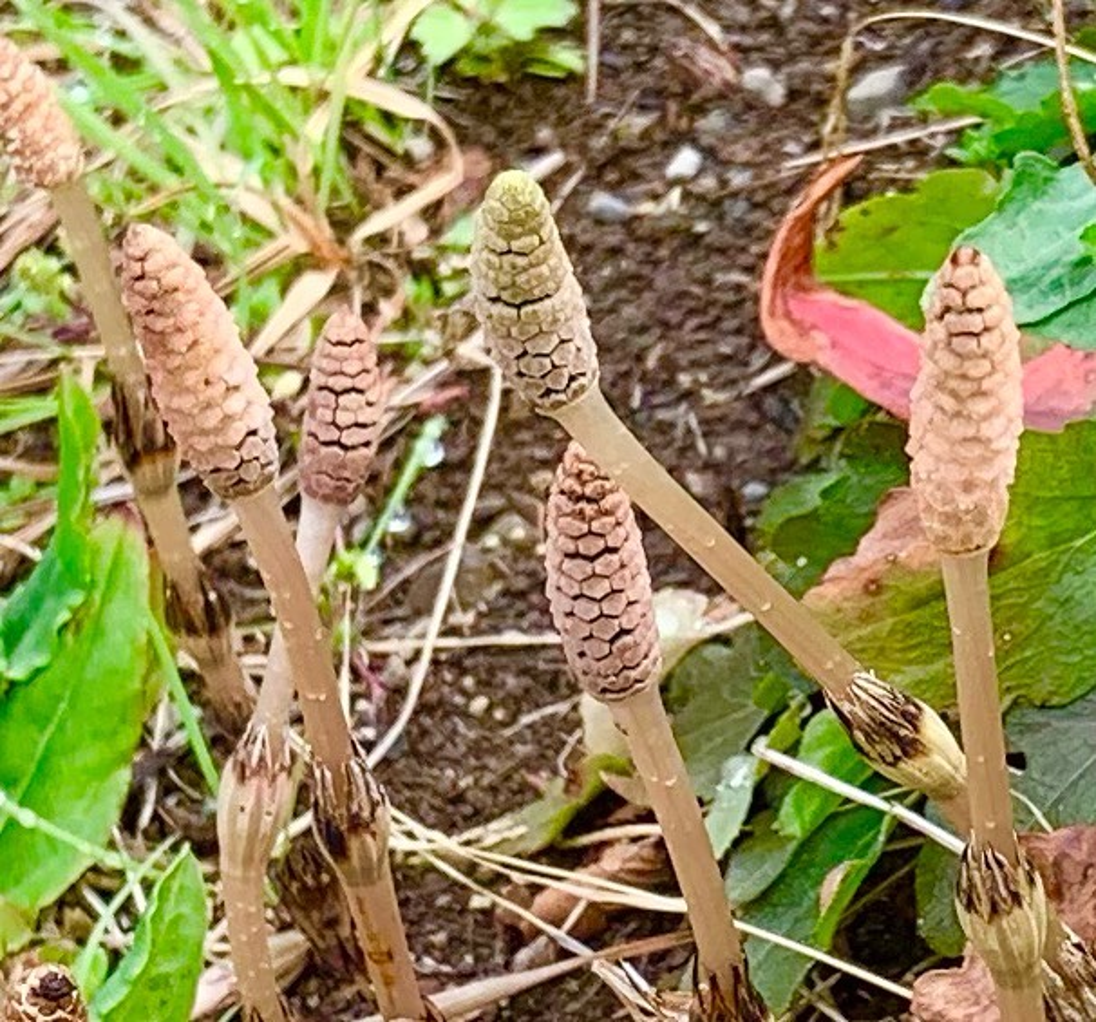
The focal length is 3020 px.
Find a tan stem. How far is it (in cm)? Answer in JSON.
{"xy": [149, 483], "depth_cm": 39.4}
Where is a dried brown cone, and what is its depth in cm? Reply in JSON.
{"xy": [968, 406], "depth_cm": 27.7}
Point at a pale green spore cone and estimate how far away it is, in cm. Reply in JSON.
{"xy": [530, 295], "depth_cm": 28.0}
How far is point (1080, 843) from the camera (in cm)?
37.8
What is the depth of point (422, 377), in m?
0.577
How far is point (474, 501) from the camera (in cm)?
55.2
